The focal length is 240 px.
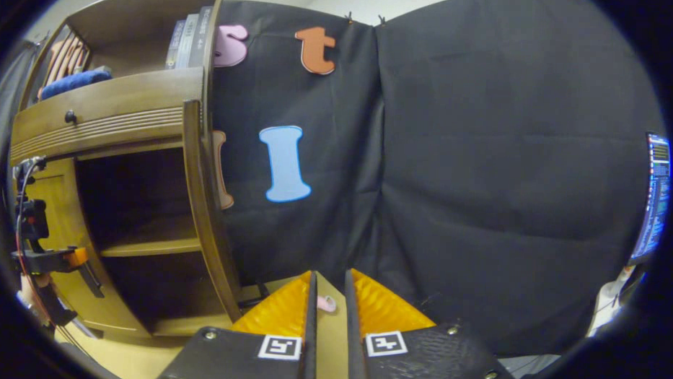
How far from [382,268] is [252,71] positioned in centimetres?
110.1

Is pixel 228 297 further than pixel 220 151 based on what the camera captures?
No

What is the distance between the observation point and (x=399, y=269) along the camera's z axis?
98.4cm

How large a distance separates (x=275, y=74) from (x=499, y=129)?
2.618 ft

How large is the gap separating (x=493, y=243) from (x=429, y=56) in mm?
798

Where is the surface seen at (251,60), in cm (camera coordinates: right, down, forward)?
(-30.6, -53.2, 67.5)

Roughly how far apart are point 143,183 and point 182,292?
1.359 ft

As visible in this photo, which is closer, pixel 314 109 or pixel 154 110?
pixel 154 110

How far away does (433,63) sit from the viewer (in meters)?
0.696

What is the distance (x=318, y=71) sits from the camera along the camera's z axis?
2.617ft

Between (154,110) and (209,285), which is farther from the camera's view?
(209,285)

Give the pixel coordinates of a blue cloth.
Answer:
[76, 79]

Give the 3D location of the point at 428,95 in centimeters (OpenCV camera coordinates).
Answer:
(35.1, -39.1, 74.7)

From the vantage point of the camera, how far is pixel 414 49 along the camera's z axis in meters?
0.745

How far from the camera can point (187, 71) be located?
0.290m

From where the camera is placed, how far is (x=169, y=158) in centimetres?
53.8

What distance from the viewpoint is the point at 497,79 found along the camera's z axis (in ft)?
1.726

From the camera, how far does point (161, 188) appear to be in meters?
0.537
